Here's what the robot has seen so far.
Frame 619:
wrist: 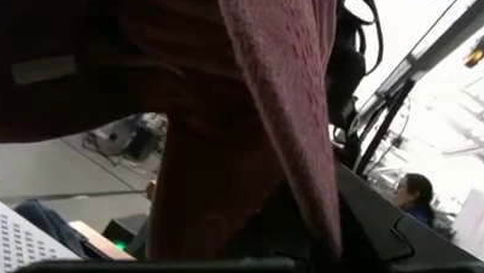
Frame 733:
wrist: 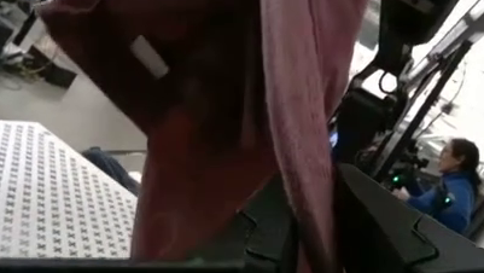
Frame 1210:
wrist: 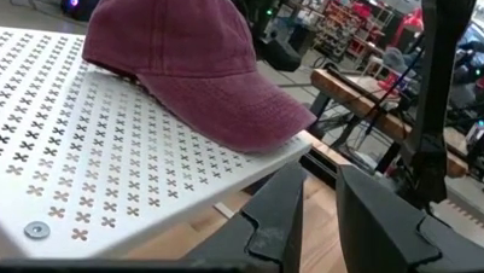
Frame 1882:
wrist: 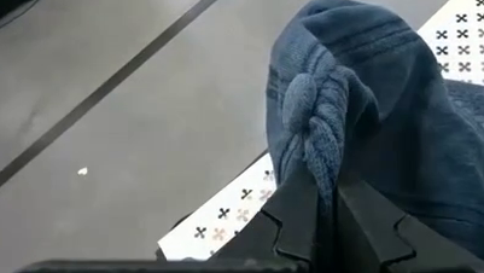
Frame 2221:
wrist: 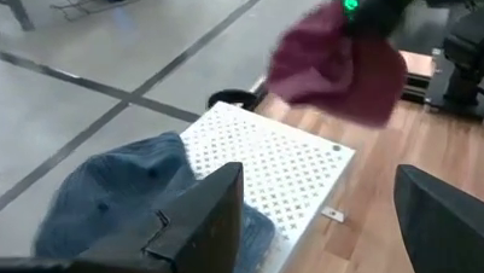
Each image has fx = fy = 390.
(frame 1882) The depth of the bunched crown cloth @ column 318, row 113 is 0.11 metres.
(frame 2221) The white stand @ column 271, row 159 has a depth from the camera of 0.49 metres.
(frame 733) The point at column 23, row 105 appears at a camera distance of 3.27 metres.
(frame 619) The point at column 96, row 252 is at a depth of 0.78 metres.
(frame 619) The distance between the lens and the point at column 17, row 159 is 3.56 metres.
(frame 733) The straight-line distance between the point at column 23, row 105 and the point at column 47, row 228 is 3.35 metres.
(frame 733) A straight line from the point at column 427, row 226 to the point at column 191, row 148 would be 0.10 metres long.
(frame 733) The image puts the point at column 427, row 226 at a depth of 0.07 metres.
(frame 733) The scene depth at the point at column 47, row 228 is 0.32 metres.
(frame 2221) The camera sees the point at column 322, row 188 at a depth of 0.44 metres.
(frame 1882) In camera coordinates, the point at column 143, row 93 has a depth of 1.68 metres.
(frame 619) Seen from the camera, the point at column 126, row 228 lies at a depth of 2.15 metres.
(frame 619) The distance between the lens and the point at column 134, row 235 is 2.11 metres.
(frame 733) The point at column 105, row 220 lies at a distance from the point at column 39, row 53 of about 4.37 metres.
